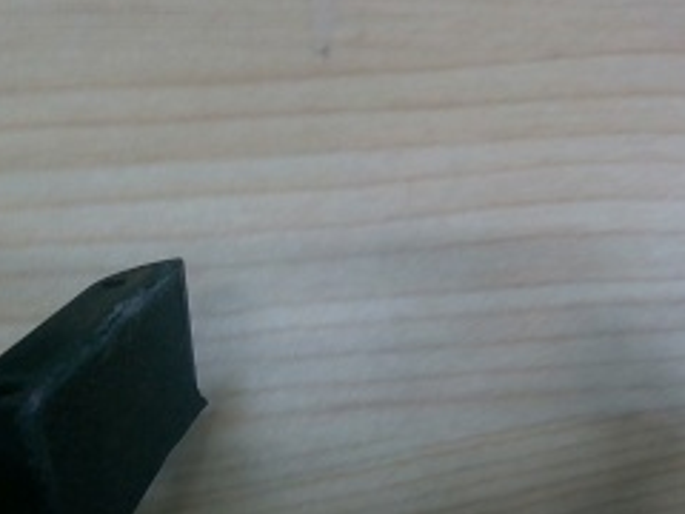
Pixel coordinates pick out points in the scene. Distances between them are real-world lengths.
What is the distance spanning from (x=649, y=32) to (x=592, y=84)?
0.081ft

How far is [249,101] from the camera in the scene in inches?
5.38

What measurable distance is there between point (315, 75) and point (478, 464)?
0.294ft

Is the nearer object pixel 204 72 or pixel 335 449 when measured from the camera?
pixel 335 449

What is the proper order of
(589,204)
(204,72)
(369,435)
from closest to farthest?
(369,435) → (589,204) → (204,72)

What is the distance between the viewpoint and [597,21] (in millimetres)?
147

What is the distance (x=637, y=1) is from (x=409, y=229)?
0.091m

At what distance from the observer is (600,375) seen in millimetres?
104

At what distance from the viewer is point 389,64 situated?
0.463 feet

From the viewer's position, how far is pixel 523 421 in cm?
10.1

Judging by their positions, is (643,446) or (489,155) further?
(489,155)

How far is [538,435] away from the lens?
0.099 meters

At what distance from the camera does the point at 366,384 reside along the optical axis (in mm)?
105

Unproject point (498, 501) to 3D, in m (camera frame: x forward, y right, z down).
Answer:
(0.095, 0.025, 0.039)

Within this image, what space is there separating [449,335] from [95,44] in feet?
0.341

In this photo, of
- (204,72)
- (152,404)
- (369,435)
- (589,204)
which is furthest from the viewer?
(204,72)

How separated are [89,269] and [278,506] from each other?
56 millimetres

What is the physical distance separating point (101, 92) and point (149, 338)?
80 millimetres

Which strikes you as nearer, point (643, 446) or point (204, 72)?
point (643, 446)

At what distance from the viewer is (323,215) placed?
122mm

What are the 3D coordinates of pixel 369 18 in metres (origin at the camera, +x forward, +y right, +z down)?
(0.149, 0.007, -0.057)

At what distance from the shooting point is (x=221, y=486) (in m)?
0.098

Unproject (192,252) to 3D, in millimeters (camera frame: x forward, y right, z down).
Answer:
(119, -28, -1)
